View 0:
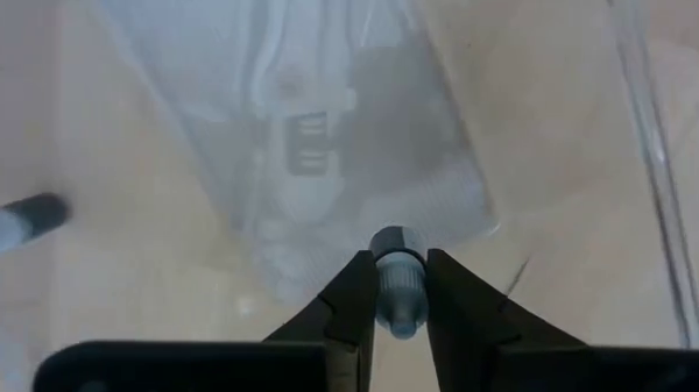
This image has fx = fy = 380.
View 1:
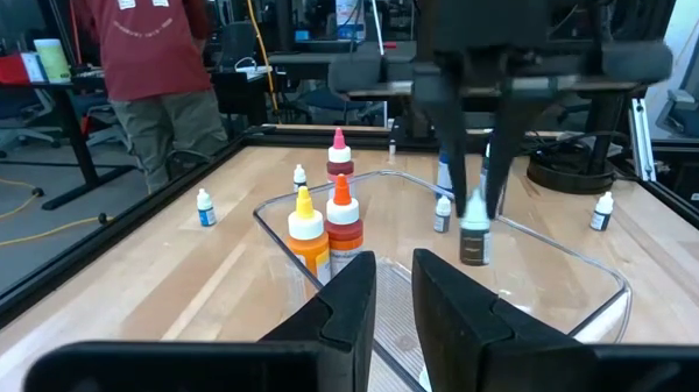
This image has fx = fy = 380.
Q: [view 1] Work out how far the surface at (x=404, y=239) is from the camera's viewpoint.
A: 45.4 cm
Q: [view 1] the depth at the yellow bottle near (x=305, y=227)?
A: 30.0 cm
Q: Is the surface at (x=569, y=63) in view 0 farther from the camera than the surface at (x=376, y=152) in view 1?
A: no
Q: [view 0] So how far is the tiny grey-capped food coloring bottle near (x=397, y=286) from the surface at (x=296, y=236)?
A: 10.7 cm
